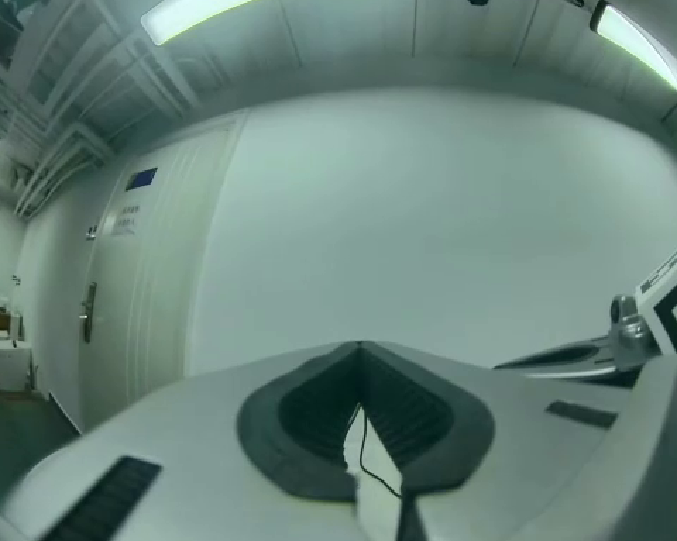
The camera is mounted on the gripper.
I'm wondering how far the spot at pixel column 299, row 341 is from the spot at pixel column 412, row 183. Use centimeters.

59.6cm

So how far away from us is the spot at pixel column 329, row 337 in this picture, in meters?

0.579m

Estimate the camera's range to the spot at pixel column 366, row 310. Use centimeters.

57.8cm

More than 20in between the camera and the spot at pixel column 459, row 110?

yes

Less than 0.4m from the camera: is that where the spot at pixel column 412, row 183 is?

no

